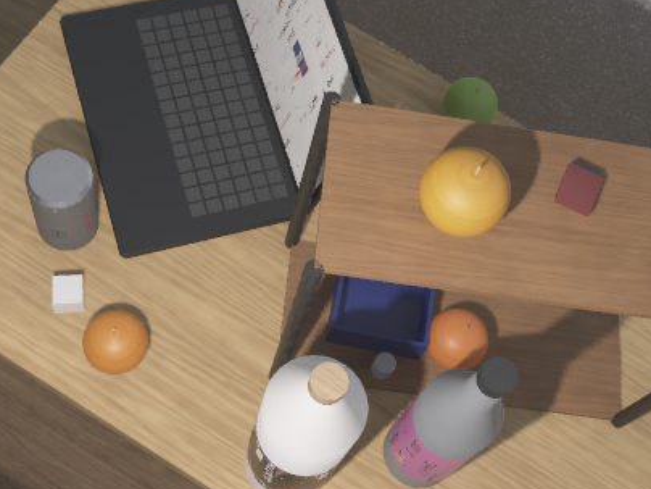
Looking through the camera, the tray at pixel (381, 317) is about 117 cm away.
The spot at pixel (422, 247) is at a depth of 87 cm.
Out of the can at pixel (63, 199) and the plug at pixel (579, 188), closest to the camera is the plug.
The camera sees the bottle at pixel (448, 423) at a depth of 93 cm.
